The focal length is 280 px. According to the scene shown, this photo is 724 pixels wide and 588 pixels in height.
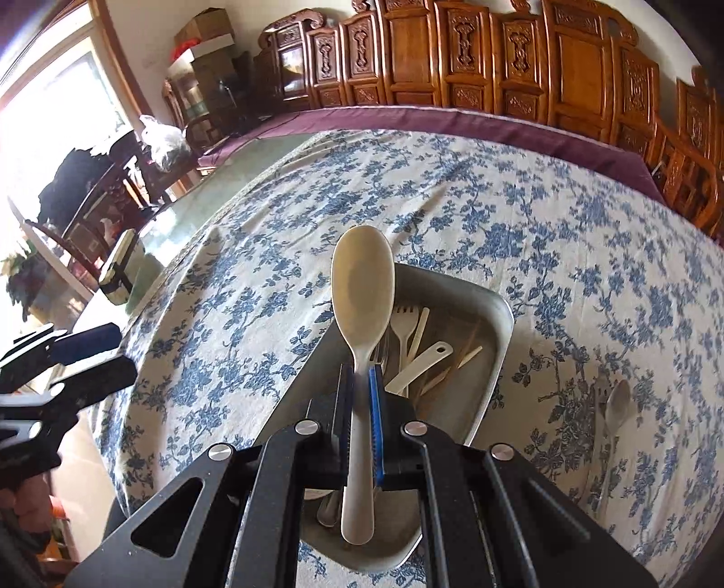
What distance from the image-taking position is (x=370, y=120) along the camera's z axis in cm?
88.5

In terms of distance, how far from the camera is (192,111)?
1198mm

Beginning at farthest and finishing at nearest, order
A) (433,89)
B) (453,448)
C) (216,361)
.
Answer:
(433,89) > (216,361) > (453,448)

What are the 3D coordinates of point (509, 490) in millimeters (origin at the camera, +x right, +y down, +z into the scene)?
(37, 46, 50)

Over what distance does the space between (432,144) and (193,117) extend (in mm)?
1629

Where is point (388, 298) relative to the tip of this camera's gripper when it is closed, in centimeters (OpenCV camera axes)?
(1.3, -4.0, 0.7)

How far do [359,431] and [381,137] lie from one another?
0.551 m

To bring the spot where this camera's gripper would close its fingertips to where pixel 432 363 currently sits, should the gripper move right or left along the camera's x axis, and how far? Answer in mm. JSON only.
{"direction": "right", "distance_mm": 54}

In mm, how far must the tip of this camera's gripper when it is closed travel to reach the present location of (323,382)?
88

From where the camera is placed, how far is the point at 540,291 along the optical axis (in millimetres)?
234

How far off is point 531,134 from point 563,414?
34.80 inches

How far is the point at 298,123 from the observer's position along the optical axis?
42.12 inches

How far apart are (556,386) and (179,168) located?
187.0 cm

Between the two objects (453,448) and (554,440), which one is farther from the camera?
(554,440)

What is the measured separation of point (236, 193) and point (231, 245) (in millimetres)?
188

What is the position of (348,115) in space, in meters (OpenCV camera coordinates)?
(-0.048, -0.803, 0.983)

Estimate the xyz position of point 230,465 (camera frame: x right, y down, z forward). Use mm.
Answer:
(-35, 44, 61)

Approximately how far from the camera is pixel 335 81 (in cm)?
105.2

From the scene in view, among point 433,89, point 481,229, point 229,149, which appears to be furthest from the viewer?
point 229,149

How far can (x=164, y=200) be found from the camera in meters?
0.960

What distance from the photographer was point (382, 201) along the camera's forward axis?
364 mm

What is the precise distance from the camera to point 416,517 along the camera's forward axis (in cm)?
15.4

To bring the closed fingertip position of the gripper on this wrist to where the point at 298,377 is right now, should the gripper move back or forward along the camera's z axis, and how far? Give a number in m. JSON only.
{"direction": "forward", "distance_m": 0.055}

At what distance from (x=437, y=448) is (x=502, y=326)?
0.476 feet

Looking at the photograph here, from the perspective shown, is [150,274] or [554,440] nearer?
[554,440]

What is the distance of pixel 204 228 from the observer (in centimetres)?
44.5
